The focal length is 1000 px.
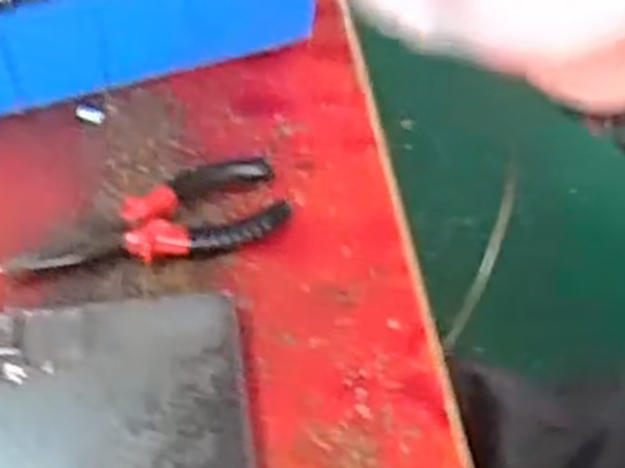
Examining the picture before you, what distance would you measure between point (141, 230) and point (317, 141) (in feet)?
0.409

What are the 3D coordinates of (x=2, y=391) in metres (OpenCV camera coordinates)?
(-0.152, 0.078, 0.477)

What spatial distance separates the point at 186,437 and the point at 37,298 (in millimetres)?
122

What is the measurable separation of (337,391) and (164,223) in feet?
0.425

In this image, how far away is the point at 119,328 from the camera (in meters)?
0.495

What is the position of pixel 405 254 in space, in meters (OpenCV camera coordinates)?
(0.049, 0.011, 0.553)

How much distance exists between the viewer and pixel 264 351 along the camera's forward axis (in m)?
0.512

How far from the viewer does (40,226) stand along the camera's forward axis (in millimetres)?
558

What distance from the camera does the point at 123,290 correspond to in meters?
0.531

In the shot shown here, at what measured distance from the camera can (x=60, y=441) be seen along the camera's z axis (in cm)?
46.3

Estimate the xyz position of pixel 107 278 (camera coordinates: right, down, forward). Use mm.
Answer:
(-111, 25, 533)

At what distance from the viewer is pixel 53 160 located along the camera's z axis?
0.579 meters

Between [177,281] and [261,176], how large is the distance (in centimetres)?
8.2

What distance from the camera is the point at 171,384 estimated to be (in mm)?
481

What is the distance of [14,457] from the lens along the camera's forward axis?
1.501ft

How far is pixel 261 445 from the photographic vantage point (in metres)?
0.485
